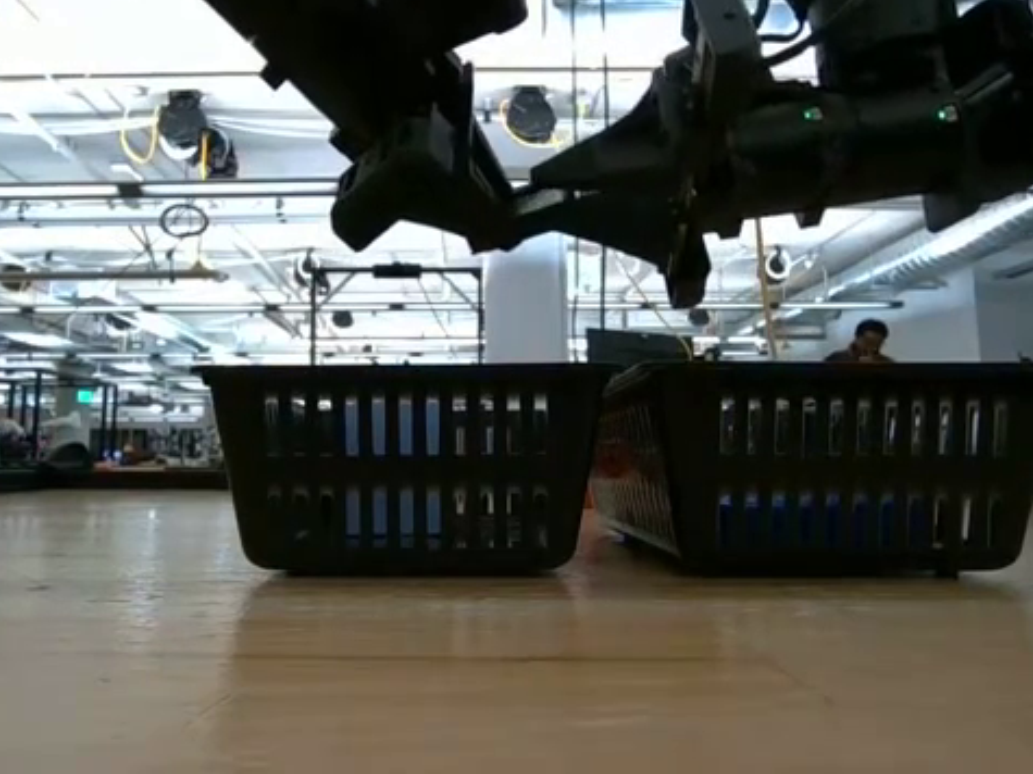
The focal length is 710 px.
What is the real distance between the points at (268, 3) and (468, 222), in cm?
13.2
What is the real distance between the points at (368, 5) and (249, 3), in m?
0.05
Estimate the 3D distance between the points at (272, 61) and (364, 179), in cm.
8.3
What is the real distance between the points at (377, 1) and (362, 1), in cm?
0.7
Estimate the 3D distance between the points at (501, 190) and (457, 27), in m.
0.11
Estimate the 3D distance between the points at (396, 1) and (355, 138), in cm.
6.3
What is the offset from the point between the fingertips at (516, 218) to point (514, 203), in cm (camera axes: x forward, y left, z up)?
1.0, 0.0, 1.1
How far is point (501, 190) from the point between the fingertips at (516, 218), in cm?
1.9
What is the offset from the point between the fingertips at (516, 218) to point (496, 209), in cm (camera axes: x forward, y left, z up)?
-3.3, 1.3, -0.3
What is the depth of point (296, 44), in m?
0.30
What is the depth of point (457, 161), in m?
0.28
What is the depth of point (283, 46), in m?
0.30
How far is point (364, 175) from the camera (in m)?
0.28
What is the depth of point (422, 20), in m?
0.30
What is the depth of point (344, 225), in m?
0.29
